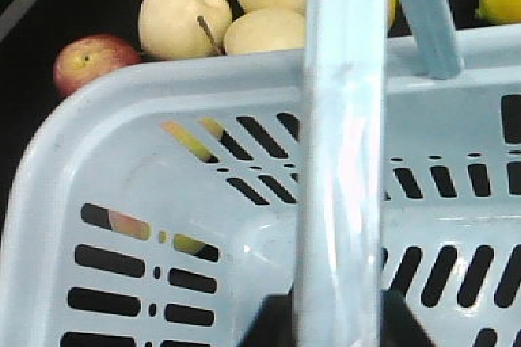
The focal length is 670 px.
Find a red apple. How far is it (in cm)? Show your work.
Position in the image: (90, 57)
Edge pixels: (54, 76), (126, 42)
Size in pixels = √((126 - 54)² + (76 - 42)²) = 80 px
True size ≈ 6.4 cm
Distance from the camera = focal length × true size / size in pixels = 670 × 6.4 / 80 = 53.6 cm
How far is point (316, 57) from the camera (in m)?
0.12
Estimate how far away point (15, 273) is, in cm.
23.7
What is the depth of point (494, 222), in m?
0.34
